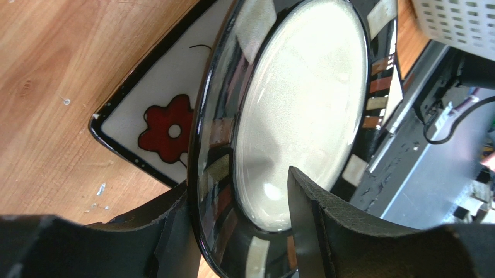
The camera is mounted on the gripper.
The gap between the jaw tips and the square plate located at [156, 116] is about 6.2cm.
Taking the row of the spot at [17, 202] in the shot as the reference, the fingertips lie above it.
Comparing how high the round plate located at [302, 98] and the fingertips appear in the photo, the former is higher.
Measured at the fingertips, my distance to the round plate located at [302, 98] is 5.9cm.
